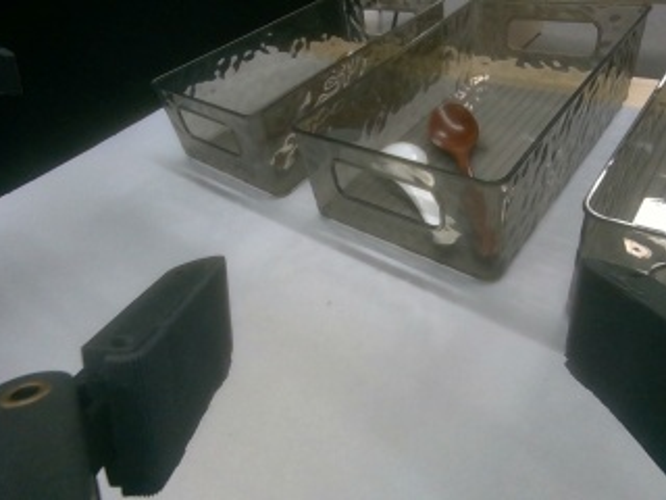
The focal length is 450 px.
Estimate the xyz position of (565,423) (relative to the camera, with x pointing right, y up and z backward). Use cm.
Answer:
(10.9, -8.1, -20.5)

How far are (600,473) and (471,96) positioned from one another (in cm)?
35.2

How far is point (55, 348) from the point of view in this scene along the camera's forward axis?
314mm

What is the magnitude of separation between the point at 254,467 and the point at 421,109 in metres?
0.328

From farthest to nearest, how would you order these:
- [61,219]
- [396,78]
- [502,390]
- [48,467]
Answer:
1. [61,219]
2. [396,78]
3. [502,390]
4. [48,467]

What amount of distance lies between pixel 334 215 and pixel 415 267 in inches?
3.11

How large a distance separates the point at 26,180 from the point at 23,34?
0.528 feet

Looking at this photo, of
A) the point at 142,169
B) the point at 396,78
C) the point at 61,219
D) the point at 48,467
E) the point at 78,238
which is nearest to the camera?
the point at 48,467

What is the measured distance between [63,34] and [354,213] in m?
0.458

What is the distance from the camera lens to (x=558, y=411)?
0.688 ft

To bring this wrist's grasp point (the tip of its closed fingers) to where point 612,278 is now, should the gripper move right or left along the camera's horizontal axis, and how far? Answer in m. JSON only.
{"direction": "right", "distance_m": 0.036}

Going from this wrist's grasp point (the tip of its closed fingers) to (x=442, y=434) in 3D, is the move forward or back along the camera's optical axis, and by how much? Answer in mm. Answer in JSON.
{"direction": "forward", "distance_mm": 103}

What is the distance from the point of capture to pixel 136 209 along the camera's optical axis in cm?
41.6

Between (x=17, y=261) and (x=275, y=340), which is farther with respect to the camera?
(x=17, y=261)

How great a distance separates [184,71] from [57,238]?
0.190 metres

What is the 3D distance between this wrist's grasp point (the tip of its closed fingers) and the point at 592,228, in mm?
132

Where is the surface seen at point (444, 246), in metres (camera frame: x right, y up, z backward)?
(0.069, 0.002, -0.276)

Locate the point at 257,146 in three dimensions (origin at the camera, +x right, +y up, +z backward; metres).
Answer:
(-0.058, 0.079, -0.351)

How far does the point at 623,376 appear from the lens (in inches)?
3.05

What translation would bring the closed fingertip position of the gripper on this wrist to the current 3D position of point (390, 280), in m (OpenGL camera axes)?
(0.022, -0.013, -0.181)

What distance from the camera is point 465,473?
0.200m

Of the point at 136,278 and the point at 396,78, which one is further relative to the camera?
the point at 396,78

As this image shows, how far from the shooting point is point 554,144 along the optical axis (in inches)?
10.38

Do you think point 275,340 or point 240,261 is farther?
point 240,261

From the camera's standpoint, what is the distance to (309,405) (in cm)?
24.2

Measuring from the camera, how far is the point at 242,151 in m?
0.372

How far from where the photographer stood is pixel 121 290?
0.342m
